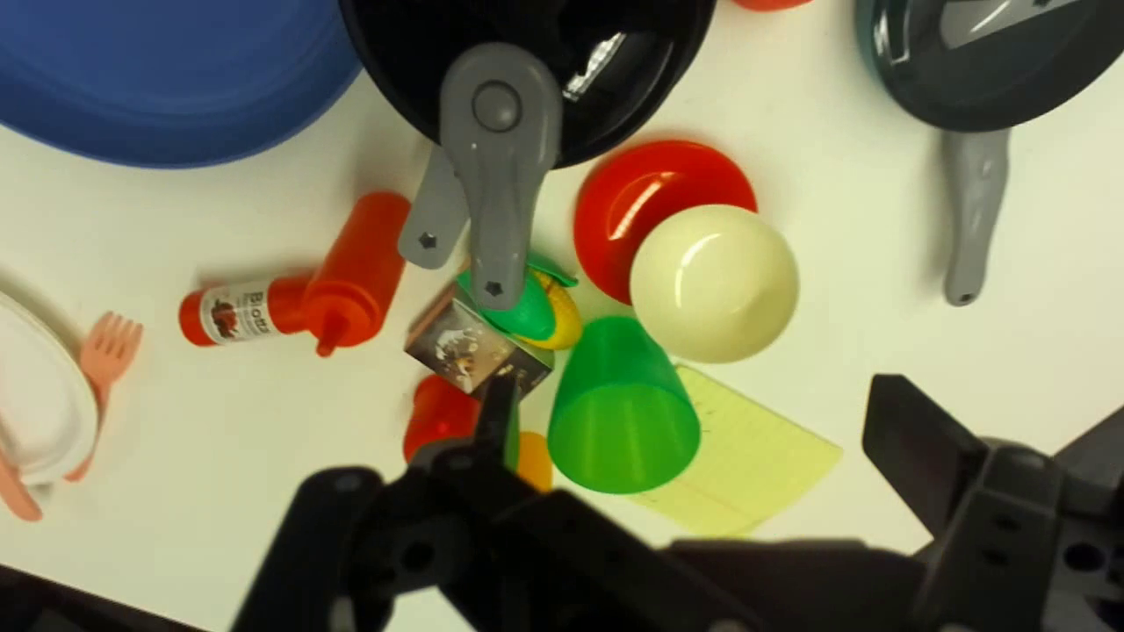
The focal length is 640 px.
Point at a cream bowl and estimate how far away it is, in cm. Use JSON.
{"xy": [716, 283], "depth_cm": 33.5}
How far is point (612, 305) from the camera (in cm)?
37.1
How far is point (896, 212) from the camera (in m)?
0.345
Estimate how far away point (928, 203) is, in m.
0.342
